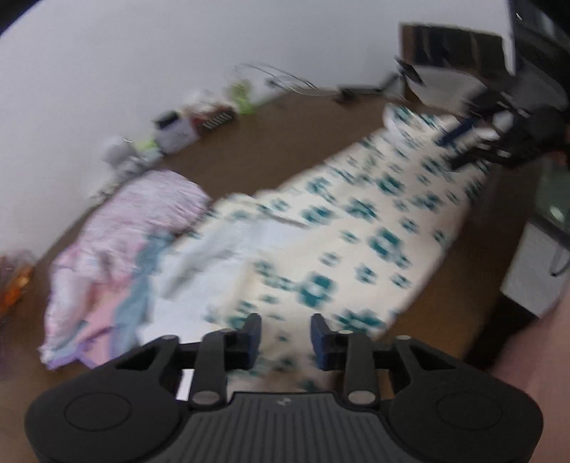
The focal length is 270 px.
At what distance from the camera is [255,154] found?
45.1 cm

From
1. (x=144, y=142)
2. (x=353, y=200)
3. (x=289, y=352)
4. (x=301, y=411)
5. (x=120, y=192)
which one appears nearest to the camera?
(x=301, y=411)

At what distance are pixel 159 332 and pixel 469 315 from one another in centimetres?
29.3

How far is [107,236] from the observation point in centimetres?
35.0

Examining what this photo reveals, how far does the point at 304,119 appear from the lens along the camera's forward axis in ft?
1.67

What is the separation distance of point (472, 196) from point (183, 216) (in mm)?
380

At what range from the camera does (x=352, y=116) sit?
465 mm

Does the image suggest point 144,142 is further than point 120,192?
Yes

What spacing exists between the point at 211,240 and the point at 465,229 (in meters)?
0.28

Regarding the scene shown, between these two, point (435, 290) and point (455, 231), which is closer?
point (435, 290)

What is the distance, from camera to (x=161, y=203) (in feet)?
1.31

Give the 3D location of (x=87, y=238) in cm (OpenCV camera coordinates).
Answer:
(-35.0, -2.8, 37.4)

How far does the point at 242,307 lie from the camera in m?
0.22

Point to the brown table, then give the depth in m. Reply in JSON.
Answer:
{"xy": [257, 149], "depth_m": 0.464}

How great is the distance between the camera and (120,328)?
25.0 centimetres

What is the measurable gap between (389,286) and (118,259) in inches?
13.23

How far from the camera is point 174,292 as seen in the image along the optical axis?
266 millimetres

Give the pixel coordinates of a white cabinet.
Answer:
[534, 271]

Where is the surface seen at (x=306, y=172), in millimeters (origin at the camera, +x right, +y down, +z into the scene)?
(31, -118, 368)
